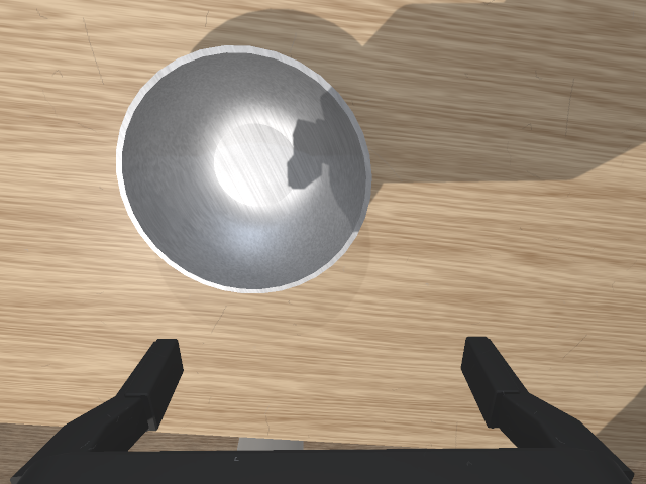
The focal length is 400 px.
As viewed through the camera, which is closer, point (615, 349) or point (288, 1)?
point (288, 1)

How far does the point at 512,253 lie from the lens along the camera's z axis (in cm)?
28.1

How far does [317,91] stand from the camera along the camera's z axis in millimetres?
203

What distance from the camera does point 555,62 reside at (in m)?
0.230

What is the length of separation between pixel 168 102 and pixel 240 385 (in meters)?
0.223

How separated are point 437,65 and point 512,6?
0.048 m

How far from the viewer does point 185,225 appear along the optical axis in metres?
0.243

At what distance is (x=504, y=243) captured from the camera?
27.7cm

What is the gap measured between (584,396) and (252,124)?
0.346 metres

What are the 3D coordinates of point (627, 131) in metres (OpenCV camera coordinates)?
(0.189, -0.068, 0.248)

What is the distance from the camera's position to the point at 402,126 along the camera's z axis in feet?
0.798

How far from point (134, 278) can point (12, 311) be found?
0.097 metres

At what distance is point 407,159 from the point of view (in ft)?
0.826

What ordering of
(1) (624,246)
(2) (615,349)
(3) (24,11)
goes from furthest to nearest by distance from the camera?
(2) (615,349) → (1) (624,246) → (3) (24,11)

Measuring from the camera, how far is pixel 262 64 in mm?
197

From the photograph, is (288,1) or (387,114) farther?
(387,114)

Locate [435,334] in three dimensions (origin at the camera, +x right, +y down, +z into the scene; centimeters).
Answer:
(8.7, 7.1, 30.8)

